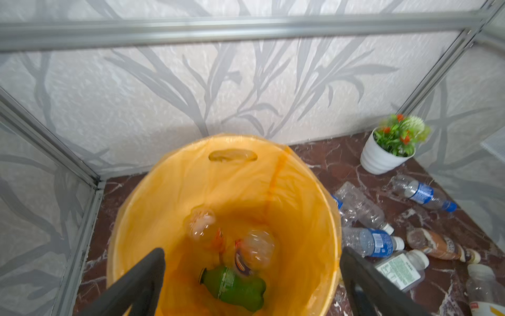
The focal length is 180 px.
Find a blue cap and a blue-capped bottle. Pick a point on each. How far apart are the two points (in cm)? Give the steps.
Blue cap: pixel (449, 206), depth ≈ 53.1 cm
Blue-capped bottle: pixel (411, 189), depth ≈ 55.2 cm
Offset across the image ≈ 10.8 cm
Depth offset = 55.2 − 53.1 = 2.1 cm
Straight-line distance = √(offset across the image² + depth offset²) = √(10.8² + 2.1²) = 11.0 cm
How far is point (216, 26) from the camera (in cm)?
35.3
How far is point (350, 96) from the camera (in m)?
0.63
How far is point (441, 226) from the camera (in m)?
0.54
